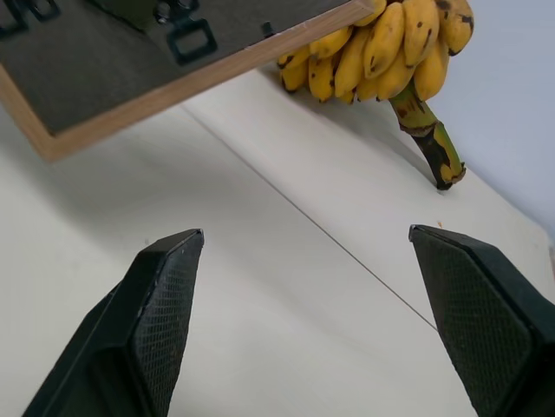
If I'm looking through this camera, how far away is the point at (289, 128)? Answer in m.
0.400 metres
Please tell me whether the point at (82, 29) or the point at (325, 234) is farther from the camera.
The point at (325, 234)
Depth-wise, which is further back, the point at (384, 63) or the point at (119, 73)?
The point at (384, 63)
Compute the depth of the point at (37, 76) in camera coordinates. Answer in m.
0.148 metres
